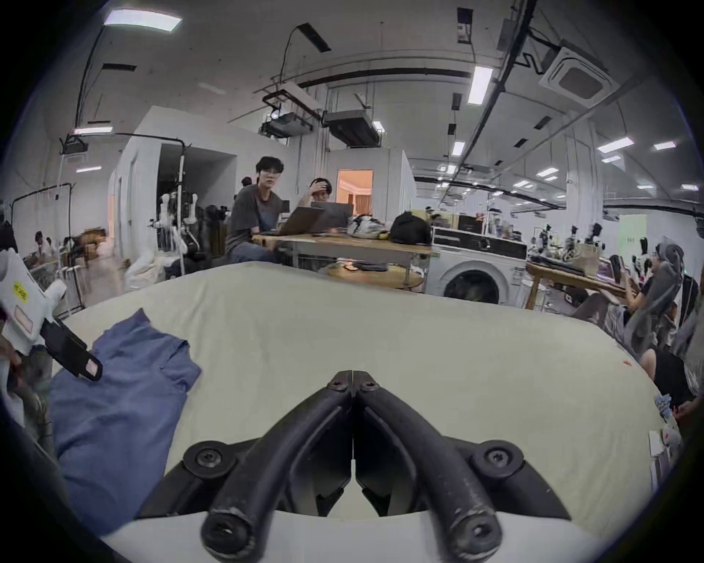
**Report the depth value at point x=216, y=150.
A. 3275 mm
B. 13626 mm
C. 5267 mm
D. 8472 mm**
A

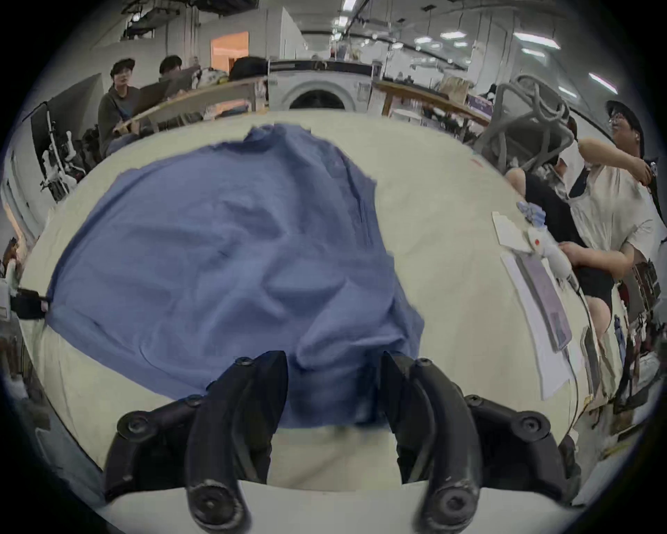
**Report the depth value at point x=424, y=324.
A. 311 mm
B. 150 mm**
B

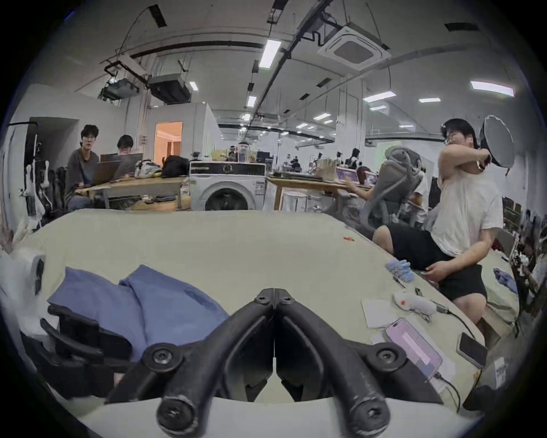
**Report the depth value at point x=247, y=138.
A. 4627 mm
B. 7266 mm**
B

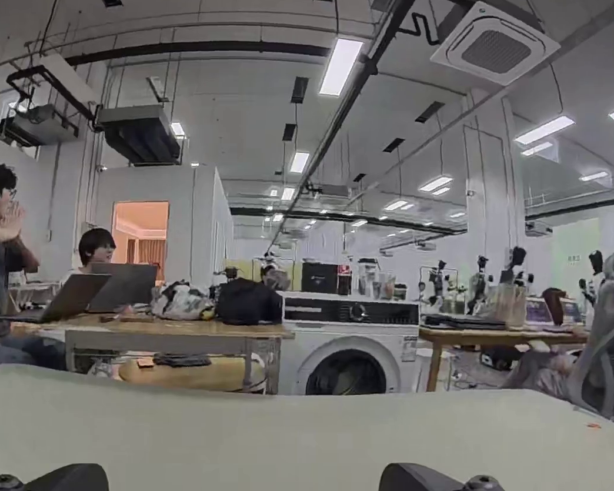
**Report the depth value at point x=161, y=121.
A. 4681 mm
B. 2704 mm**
A

